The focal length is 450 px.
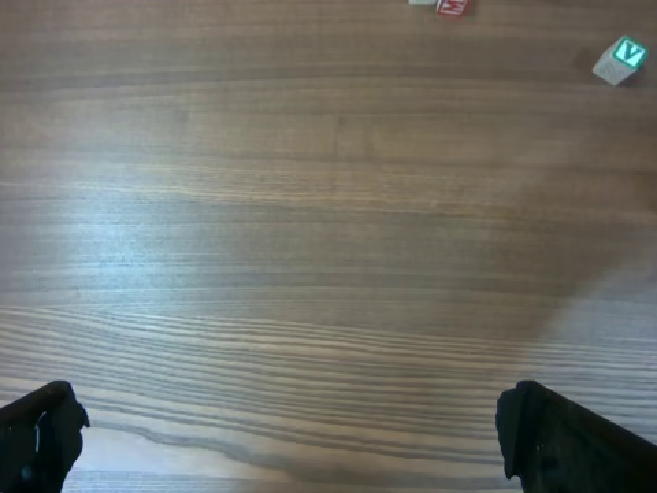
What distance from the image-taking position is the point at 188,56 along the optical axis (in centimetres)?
49.1

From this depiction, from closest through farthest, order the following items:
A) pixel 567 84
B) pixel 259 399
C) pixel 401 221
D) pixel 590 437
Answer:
pixel 590 437
pixel 259 399
pixel 401 221
pixel 567 84

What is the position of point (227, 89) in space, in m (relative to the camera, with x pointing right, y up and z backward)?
(-0.112, 0.174, -0.486)

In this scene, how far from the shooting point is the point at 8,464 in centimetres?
6.9

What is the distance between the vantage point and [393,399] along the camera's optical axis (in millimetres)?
441

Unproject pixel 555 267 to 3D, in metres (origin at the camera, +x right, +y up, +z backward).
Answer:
(0.231, -0.022, -0.470)

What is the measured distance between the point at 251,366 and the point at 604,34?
53.2cm

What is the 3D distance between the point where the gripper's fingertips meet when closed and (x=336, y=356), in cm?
35.8

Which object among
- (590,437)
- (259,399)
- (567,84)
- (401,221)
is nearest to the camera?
(590,437)

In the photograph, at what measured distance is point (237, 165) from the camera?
0.472 metres

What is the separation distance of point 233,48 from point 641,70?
1.487 feet

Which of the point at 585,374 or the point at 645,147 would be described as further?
the point at 645,147

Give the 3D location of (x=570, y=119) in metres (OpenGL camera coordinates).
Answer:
(0.261, 0.137, -0.499)

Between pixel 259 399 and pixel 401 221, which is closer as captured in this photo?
pixel 259 399

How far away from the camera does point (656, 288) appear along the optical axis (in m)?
0.472

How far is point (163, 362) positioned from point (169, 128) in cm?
25.0

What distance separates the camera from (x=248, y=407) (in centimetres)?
43.3

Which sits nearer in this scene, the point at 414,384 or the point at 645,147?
the point at 414,384

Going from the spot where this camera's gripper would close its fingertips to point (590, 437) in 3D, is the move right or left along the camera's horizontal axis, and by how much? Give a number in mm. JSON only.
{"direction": "right", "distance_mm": 49}

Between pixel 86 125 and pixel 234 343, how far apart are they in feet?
0.951

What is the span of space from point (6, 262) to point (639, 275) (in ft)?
2.163

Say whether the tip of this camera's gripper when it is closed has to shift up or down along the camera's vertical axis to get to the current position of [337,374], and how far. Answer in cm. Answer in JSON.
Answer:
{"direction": "down", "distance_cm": 9.3}

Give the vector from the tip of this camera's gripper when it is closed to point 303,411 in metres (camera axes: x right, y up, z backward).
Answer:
(-0.018, -0.128, -0.340)

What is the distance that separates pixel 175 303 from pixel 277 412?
0.492ft

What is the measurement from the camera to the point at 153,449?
1.386ft

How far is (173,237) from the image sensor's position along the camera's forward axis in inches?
17.97

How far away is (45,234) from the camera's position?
451 mm
